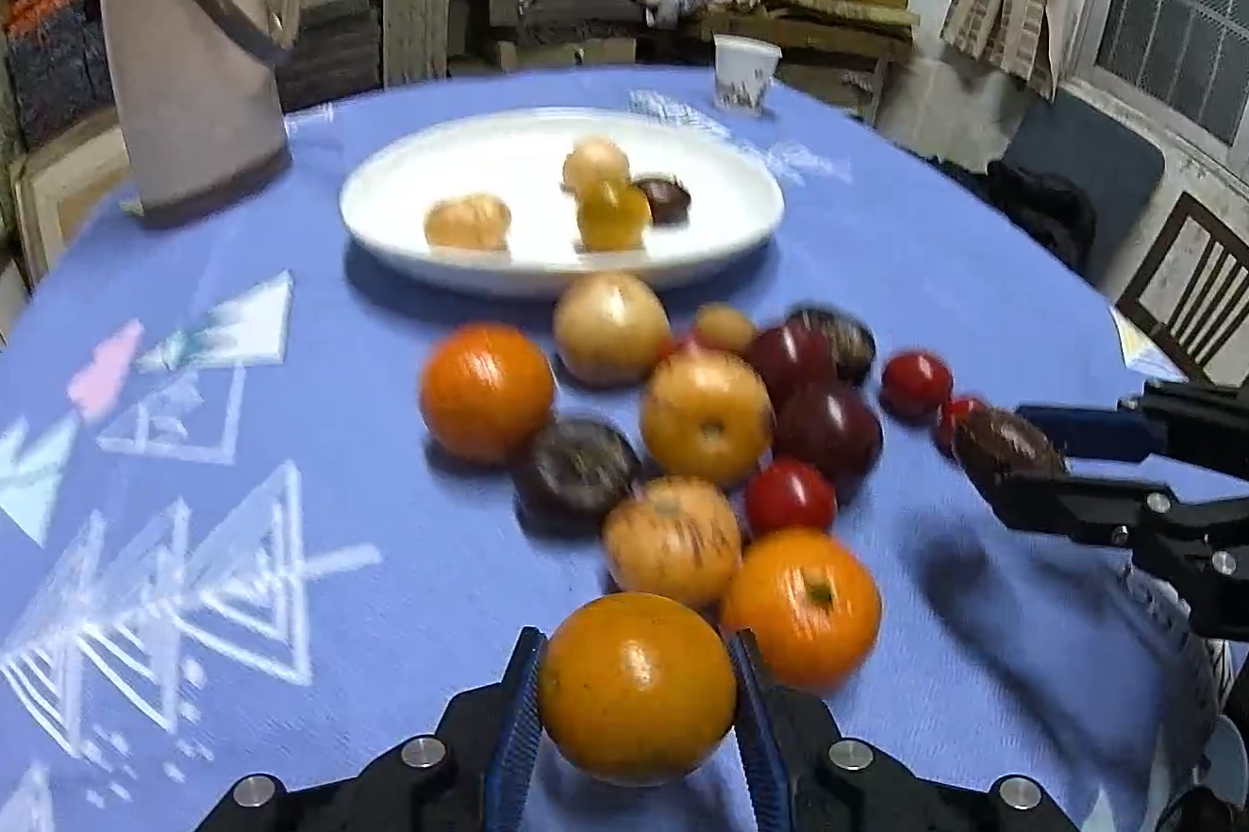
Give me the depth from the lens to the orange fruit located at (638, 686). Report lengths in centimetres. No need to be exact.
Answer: 9 centimetres
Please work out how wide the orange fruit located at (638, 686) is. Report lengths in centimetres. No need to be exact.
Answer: 4 centimetres
